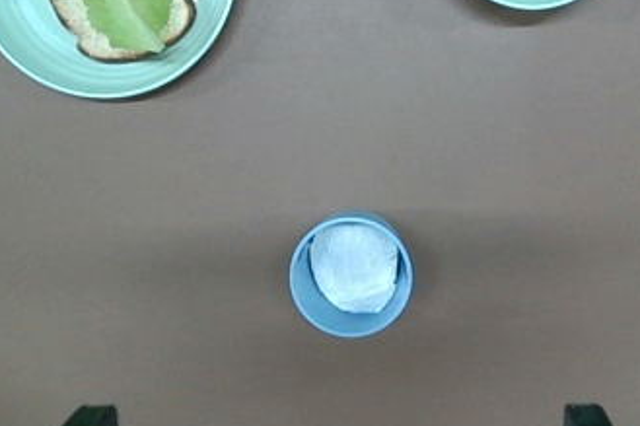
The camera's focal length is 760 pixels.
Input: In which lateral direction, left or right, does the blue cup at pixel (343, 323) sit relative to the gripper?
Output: left
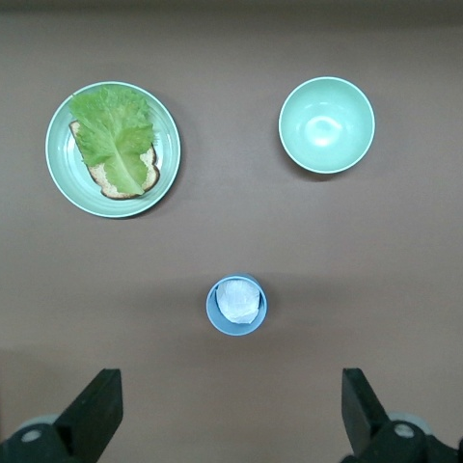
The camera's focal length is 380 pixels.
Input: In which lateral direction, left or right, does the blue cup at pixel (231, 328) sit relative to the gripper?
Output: left
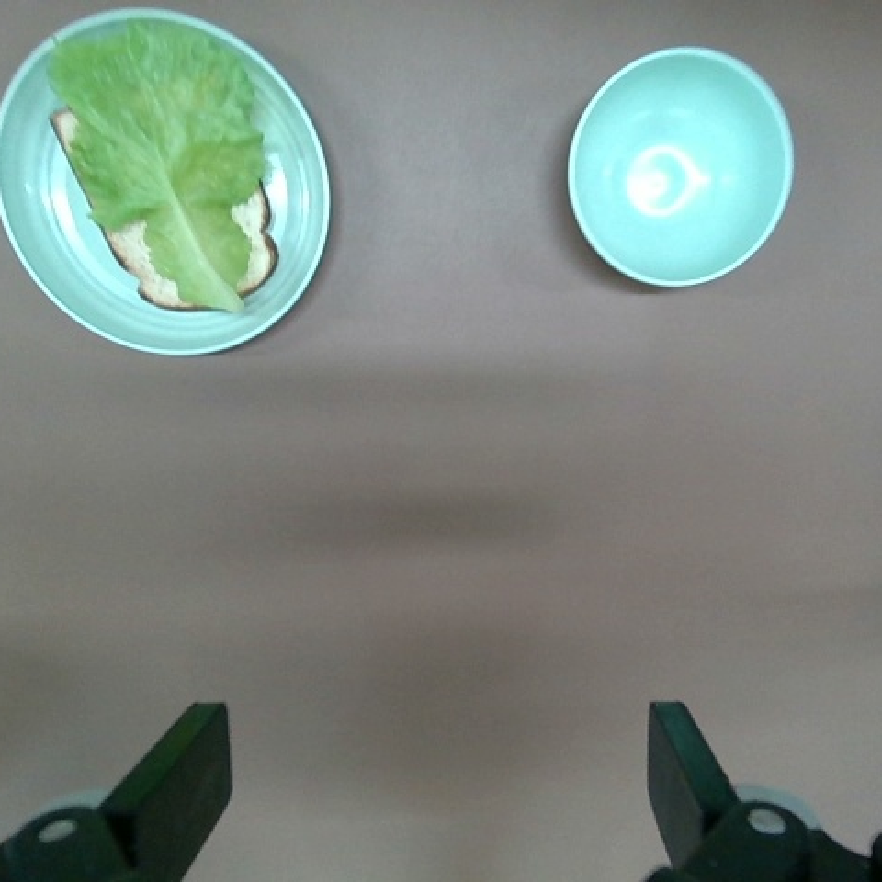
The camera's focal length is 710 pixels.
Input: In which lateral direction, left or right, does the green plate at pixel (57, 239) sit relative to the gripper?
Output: left
